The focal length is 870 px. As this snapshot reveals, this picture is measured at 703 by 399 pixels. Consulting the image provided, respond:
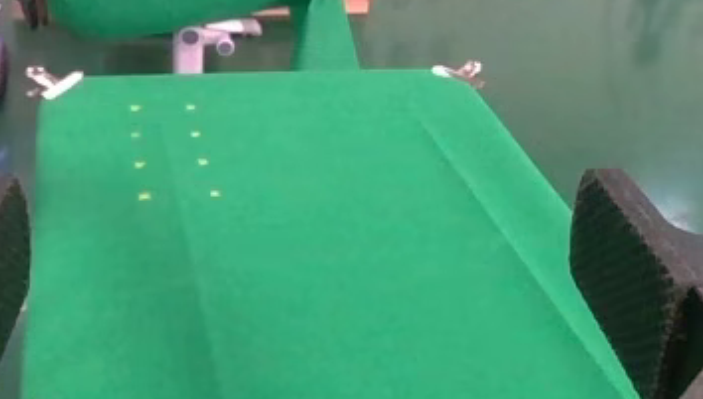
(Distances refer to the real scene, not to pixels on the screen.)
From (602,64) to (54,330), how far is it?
201.3 cm

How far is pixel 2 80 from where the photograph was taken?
1940 mm

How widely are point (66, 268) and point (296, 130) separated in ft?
1.13

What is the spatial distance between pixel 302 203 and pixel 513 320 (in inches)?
9.61

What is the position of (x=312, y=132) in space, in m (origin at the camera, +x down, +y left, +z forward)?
(-0.080, 0.048, 1.014)

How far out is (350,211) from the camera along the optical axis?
89.7 cm

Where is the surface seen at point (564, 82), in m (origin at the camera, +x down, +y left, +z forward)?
(-0.311, -0.552, 2.340)

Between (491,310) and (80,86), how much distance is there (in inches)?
22.38

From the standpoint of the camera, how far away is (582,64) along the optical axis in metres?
2.43

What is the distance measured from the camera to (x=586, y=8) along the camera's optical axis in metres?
2.71

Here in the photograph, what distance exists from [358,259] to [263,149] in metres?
0.20

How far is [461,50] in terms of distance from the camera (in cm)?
244.3

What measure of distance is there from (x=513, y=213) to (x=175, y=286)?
36.0 cm

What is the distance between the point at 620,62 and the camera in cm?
244.0

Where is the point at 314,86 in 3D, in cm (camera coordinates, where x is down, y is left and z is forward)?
(-14.5, 4.9, 110.3)

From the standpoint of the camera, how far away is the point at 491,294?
0.81 meters

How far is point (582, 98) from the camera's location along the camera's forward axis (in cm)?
227.0

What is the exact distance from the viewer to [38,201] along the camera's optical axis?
2.779 feet
